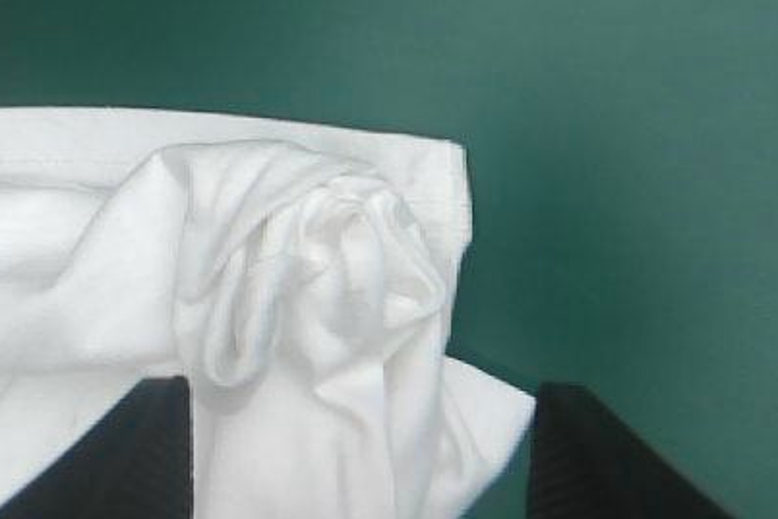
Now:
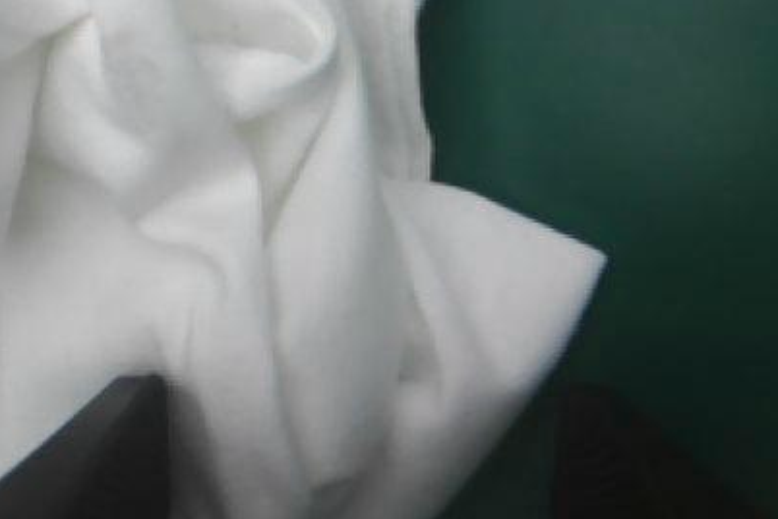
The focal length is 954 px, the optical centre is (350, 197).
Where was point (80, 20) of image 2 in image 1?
[320, 273]
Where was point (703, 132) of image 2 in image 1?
[595, 352]
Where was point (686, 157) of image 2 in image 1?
[586, 364]
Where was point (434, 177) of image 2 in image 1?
[445, 360]
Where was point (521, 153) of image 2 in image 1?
[498, 352]
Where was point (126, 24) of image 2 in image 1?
[355, 283]
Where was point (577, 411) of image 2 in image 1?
on the gripper
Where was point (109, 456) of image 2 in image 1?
on the gripper
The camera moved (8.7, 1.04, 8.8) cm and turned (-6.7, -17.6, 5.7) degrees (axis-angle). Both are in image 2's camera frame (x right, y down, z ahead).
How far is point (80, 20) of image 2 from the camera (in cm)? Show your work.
Same point in image 1: (320, 273)
Lens distortion: small
Without the rotation = (320, 273) rotated by (6.7, 17.6, -5.7) degrees = (622, 149)
Disparity in x = 622 - 80 = 542 px
Pixels from centre = 622 - 350 = 272 px
Depth = (focal length * move right - pixels from centre * move ahead) / disparity = (954 * 8.7 - 272 * 8.8) / 542 = (8299.8 - 2393.6) / 542 = 5906.2 / 542 = 10.9 cm
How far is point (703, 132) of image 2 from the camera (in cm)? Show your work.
Same point in image 1: (595, 352)
Lens distortion: small
Without the rotation = (595, 352) rotated by (6.7, 17.6, -5.7) degrees = (952, 208)
Disparity in x = 952 - 703 = 249 px
Pixels from centre = 952 - 350 = 602 px
Depth = (focal length * move right - pixels from centre * move ahead) / disparity = (954 * 8.7 - 602 * 8.8) / 249 = (8299.8 - 5297.6) / 249 = 3002.2 / 249 = 12.1 cm
